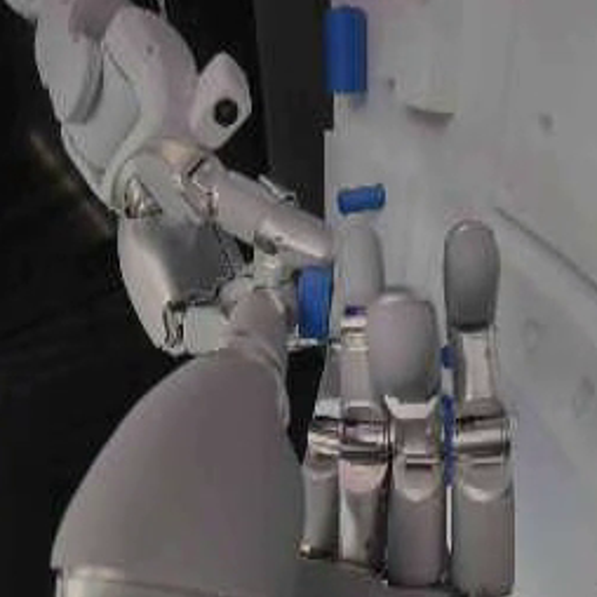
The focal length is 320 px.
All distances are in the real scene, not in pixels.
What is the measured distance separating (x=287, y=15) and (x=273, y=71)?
0.12 meters

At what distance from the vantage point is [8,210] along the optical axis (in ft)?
2.13

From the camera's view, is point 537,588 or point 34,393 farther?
point 34,393

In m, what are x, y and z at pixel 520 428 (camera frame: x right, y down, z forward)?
(0.130, 0.055, 0.155)

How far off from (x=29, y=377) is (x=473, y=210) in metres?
1.17

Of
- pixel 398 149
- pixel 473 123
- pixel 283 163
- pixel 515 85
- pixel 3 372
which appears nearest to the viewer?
pixel 515 85

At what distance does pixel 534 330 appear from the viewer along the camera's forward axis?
140mm

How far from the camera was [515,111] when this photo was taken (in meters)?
0.13

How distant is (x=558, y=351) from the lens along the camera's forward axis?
12.6 centimetres

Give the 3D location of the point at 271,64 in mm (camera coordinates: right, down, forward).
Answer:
(-42, -331, 523)

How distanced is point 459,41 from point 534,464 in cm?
19.5

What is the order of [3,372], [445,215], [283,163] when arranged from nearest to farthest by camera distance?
[445,215]
[283,163]
[3,372]

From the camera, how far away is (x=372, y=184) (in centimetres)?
27.4

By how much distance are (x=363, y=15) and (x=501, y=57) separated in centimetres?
13.9

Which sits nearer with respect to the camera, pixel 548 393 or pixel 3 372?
pixel 548 393

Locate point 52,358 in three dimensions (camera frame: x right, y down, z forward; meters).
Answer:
(-0.773, 0.122, 0.830)

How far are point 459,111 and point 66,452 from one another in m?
1.13

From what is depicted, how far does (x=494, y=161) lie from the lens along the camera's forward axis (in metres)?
0.15

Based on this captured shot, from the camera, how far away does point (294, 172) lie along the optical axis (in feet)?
1.68

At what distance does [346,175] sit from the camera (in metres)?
0.31

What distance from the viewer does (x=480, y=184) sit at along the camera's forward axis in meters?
0.17

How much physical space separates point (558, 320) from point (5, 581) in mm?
1374

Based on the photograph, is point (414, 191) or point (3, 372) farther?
point (3, 372)
